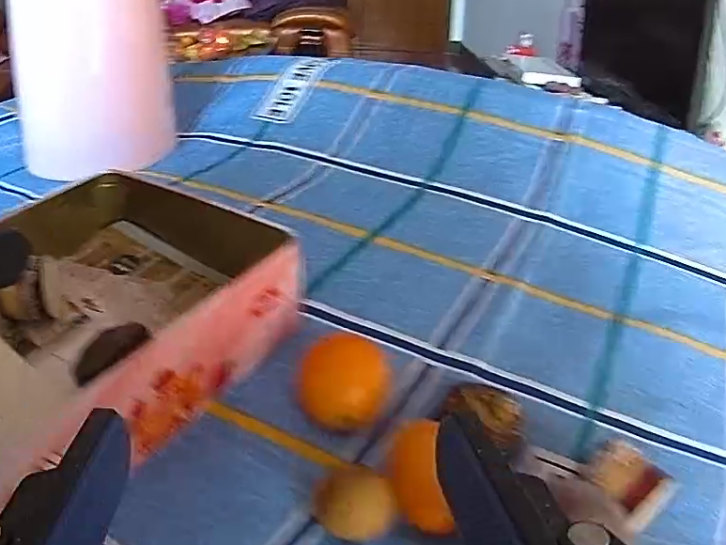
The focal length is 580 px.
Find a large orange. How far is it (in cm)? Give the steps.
Location: (344, 374)
Endpoints: (331, 429), (355, 335)
Apparent span = √((355 − 331)² + (429 − 335)²) = 97 px
Actual span ≈ 3.8 cm
Depth = focal length × actual span ÷ apparent span = 580 × 3.8 ÷ 97 = 22.7 cm
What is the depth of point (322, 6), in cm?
332.4
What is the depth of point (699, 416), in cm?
21.1
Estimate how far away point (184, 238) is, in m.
0.33
